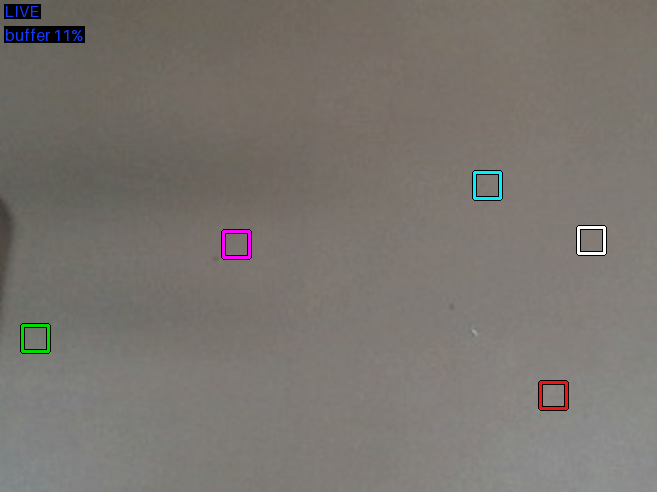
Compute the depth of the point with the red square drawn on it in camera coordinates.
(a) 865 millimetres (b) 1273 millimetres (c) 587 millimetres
c
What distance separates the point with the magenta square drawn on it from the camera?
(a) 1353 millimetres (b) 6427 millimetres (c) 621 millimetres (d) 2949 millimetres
c
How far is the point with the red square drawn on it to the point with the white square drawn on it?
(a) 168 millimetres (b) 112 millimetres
b
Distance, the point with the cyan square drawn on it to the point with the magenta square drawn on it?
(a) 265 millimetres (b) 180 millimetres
b
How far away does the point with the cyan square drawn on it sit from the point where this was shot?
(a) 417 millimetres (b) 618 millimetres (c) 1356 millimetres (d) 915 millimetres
b
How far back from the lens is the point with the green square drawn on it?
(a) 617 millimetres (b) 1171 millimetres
a
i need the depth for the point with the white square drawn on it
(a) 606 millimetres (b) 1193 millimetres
a
